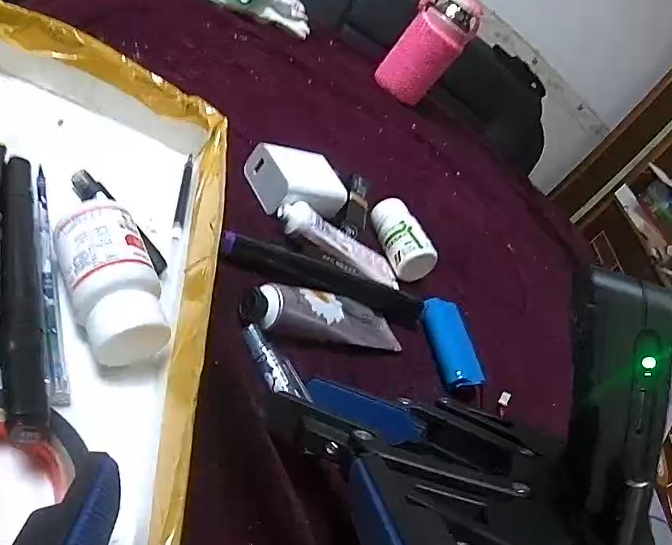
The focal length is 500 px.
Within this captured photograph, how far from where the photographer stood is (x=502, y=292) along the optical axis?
48.9 cm

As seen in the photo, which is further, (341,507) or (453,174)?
(453,174)

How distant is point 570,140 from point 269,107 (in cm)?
192.4

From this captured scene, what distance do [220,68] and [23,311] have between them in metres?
0.35

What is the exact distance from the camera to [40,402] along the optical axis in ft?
0.40

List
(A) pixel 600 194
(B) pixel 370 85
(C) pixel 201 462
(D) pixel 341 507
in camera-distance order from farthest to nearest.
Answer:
(A) pixel 600 194
(B) pixel 370 85
(D) pixel 341 507
(C) pixel 201 462

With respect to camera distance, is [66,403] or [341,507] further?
[341,507]

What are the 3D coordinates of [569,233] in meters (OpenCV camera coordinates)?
(0.427, -0.078, 0.840)

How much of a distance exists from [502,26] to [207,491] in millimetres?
1973

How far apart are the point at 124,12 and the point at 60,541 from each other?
1.512 ft

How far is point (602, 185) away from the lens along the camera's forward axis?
177.2 cm

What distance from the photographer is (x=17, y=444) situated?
0.418ft

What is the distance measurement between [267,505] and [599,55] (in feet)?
7.08

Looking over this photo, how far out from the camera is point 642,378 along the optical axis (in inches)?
4.84

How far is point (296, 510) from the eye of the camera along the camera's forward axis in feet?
0.62

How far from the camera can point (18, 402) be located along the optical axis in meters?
0.12

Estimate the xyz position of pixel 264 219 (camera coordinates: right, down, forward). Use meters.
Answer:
(-0.044, -0.034, 0.312)

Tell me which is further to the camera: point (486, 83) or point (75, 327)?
point (486, 83)

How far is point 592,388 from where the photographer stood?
129mm

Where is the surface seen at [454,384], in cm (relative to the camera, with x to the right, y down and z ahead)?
(7.9, 7.0, 31.3)

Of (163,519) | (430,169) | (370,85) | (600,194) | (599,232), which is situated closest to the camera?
(163,519)

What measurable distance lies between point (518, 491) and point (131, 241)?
164 mm

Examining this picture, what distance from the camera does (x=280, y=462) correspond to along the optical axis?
0.20m
